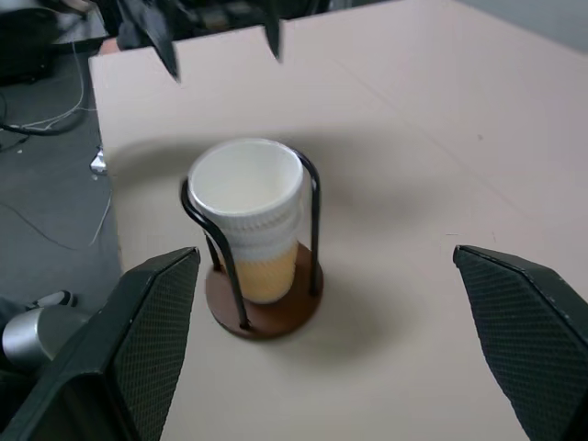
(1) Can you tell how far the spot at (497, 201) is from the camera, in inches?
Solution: That's 15.1 in.
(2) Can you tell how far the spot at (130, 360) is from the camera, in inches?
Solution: That's 2.4 in.
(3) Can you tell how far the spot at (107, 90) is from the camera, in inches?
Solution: That's 22.6 in.
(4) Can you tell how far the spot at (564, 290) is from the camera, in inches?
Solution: That's 2.8 in.
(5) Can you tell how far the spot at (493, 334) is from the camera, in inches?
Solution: That's 3.3 in.
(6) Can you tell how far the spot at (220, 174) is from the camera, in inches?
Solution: That's 9.4 in.
